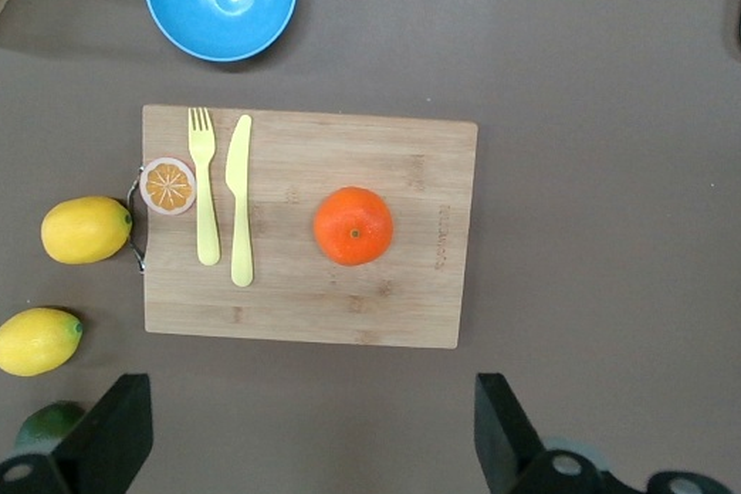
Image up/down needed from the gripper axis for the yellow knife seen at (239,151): Up
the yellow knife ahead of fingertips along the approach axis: 38.2cm
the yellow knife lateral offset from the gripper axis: Left by 9.8cm
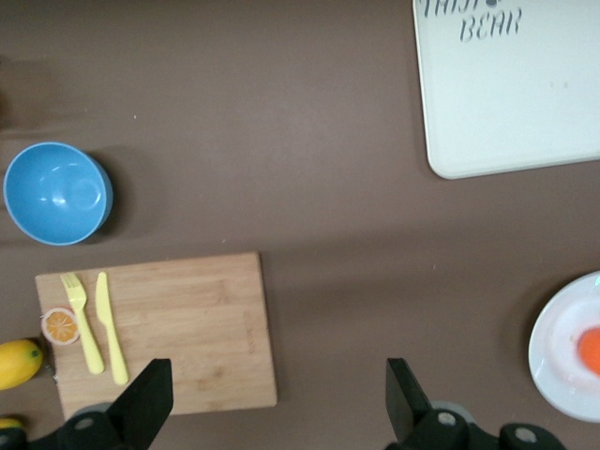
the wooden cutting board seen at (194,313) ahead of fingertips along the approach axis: 35.8cm
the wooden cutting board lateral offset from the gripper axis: Left by 14.9cm
